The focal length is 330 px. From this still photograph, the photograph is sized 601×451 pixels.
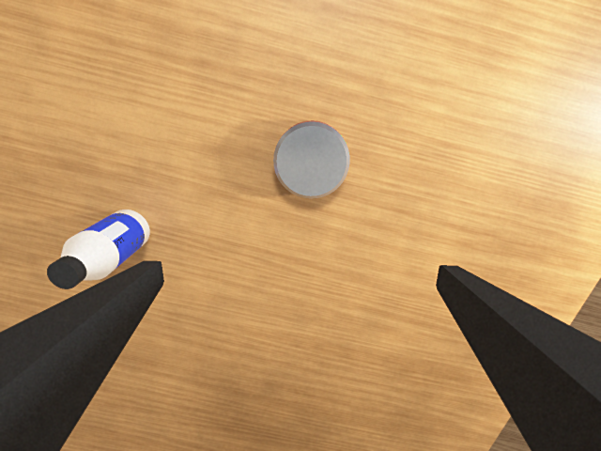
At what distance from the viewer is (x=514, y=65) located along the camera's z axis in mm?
356

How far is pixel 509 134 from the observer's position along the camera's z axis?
1.251ft

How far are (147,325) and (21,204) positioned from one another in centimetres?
23.0

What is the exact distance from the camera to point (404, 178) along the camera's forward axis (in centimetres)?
40.2

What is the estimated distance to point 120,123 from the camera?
388mm

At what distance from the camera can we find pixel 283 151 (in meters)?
0.360

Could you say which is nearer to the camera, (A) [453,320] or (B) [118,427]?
(A) [453,320]

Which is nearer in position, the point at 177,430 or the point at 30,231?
the point at 30,231

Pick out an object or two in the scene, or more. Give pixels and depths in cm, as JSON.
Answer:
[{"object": "can", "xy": [311, 159], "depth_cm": 36.2}, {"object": "bottle", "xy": [99, 249], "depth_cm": 34.2}]

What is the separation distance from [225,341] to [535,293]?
44.4 centimetres

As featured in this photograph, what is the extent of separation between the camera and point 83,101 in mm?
381

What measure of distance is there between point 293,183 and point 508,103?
0.843ft

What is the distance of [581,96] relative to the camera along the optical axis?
365 mm

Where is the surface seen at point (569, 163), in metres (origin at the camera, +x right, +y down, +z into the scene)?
(0.319, -0.073, 0.391)

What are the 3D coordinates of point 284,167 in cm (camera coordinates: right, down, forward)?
(-1.8, -6.4, 36.6)

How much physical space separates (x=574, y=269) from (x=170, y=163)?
54.0 cm

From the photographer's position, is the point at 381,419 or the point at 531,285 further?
the point at 381,419

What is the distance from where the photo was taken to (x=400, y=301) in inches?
18.20
